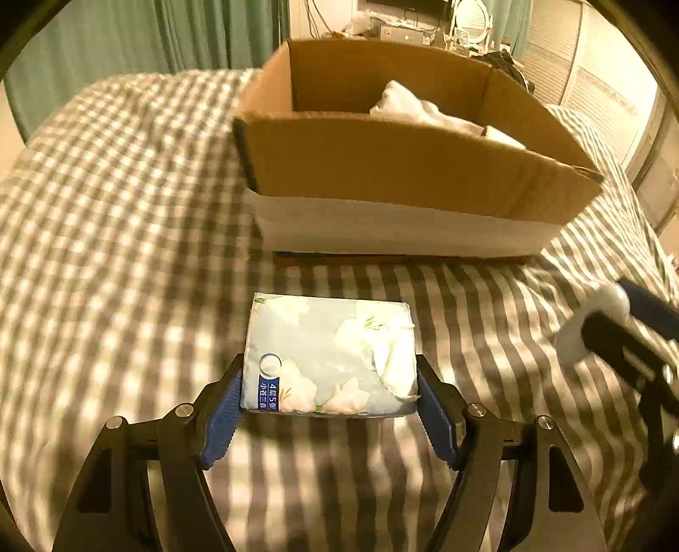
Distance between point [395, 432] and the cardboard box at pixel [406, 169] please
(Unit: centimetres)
13.2 cm
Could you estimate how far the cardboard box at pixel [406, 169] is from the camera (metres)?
The depth is 0.098 m.
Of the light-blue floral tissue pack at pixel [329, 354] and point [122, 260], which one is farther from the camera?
Point [122, 260].
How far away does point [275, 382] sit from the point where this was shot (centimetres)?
Estimated at 9.6 cm.
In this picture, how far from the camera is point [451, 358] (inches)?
Roughly 5.9 in.
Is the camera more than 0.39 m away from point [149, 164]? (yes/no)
no
